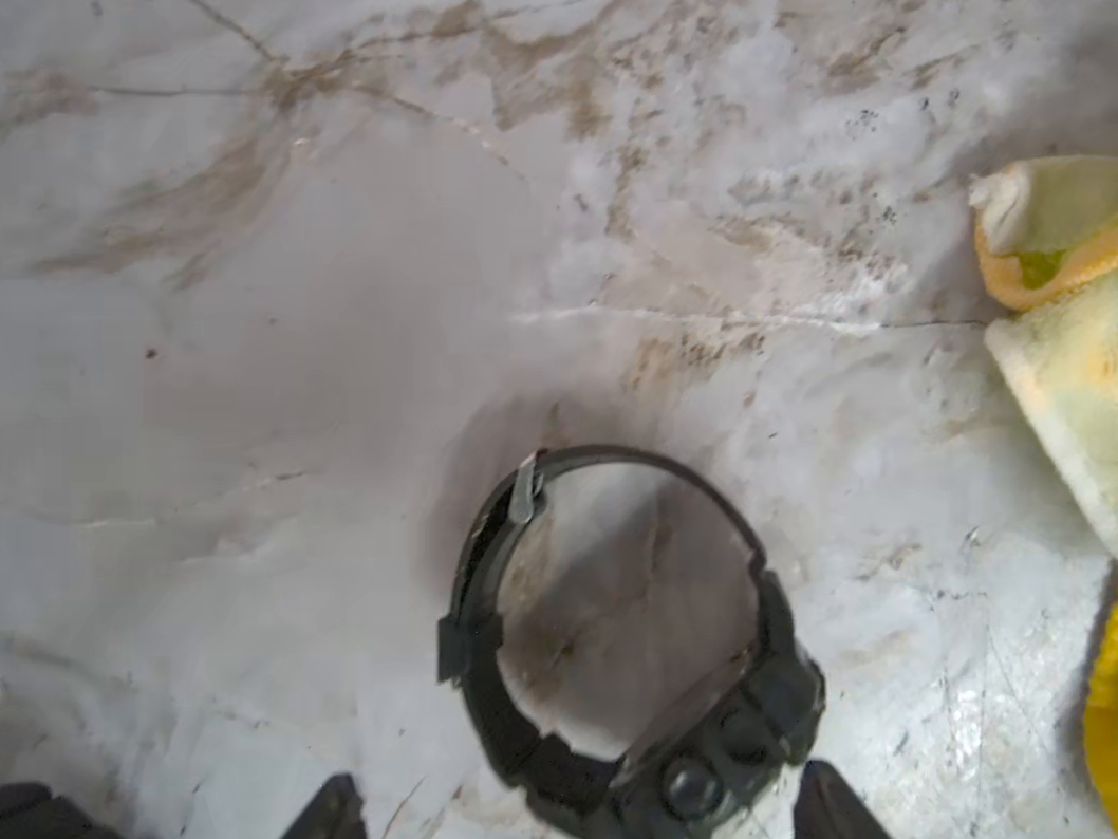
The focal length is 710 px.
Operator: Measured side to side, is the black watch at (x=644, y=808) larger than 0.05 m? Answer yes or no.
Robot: Yes.
